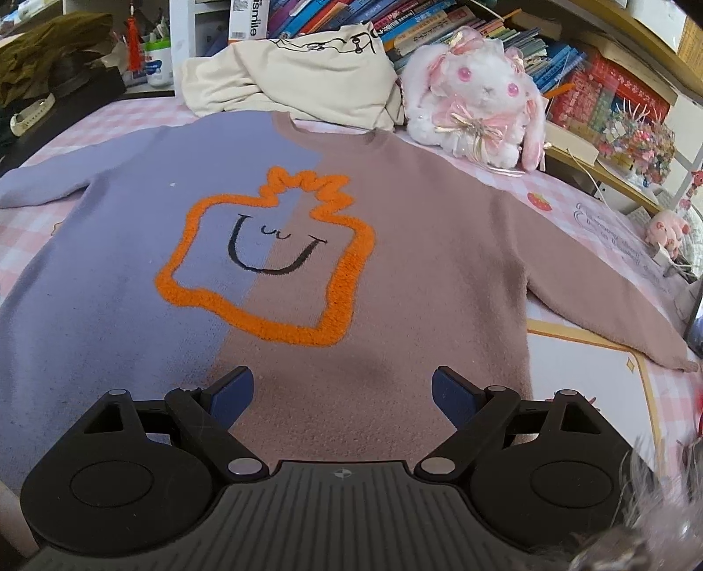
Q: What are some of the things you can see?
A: A two-tone top, books, a plush rabbit, cream fabric and a checked cloth
Q: Depth of the plush rabbit at <479, 97> from the viewer? In centimeters, please.
A: 31.8
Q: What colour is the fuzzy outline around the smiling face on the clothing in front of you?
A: The fuzzy outline is orange.
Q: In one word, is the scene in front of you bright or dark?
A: Bright
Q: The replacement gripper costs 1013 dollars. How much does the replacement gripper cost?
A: 1013 dollars
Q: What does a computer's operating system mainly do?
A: Manages hardware and runs programs
